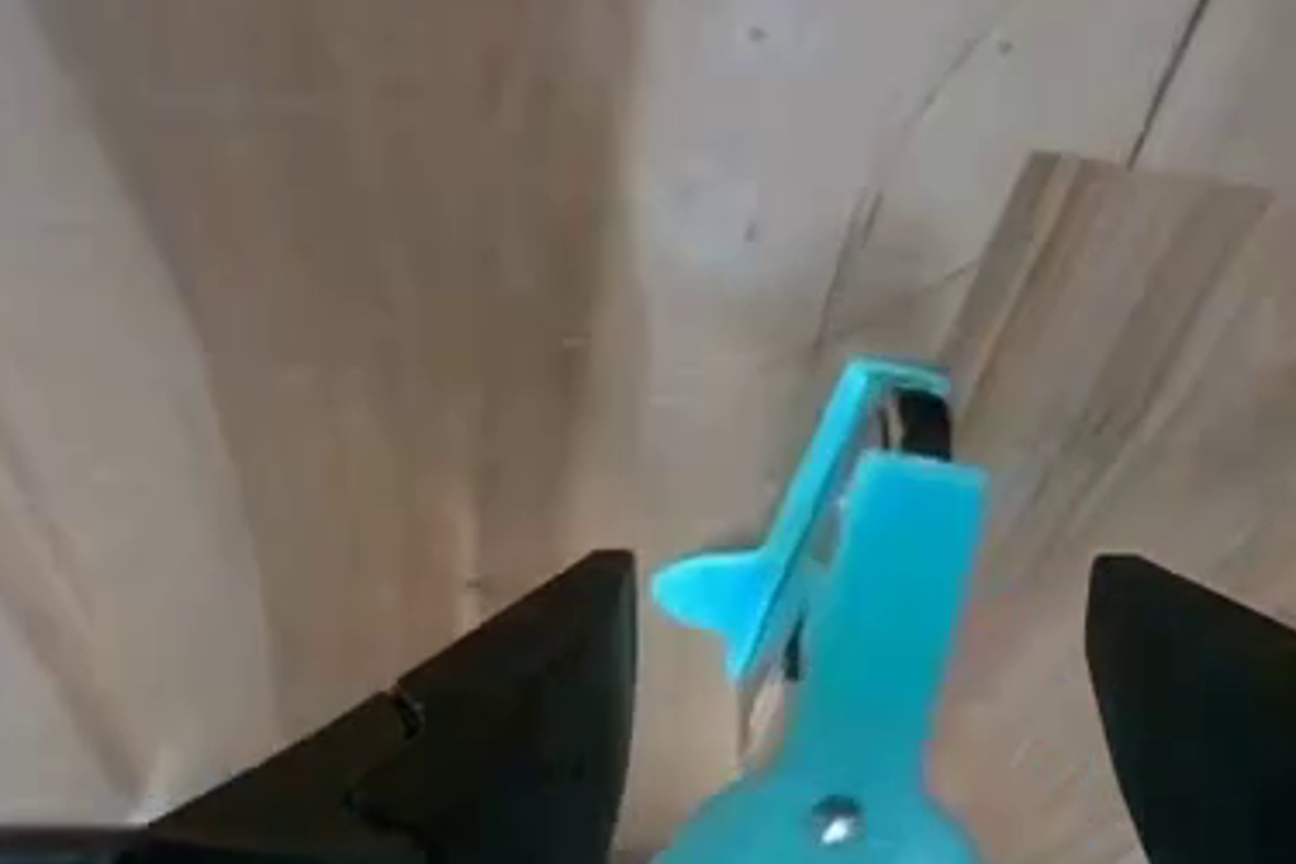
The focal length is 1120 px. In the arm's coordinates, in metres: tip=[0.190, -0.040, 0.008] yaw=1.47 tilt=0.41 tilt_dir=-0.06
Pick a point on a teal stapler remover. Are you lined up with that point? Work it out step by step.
Teal stapler remover: at (827, 679)
Spot straight below the gripper: (868, 627)
Error right in the picture ≈ -0.004 m
Error up in the picture ≈ 0.005 m, ignoring height (the point only appears below the landing spot because of the viewpoint)
Picture right, in the arm's axes = (cos(yaw), sin(yaw)) = (cos(1.47), sin(1.47)) = (0.101, 0.995)
Picture up, in the arm's axes = (-sin(yaw), cos(yaw)) = (-0.995, 0.101)
Move = error right * picture right + error up * picture up = -0.004 * (0.101, 0.995) + 0.005 * (-0.995, 0.101) = (-0.005, -0.003) m
New position = tip + move = (0.190, -0.040) + (-0.005, -0.003) = (0.185, -0.043) m
Distance to move = sqrt((-0.005)^2 + (-0.003)^2) = 0.006 m
Lined up (within 0.02 m)? 0.006 < 0.02, so yes
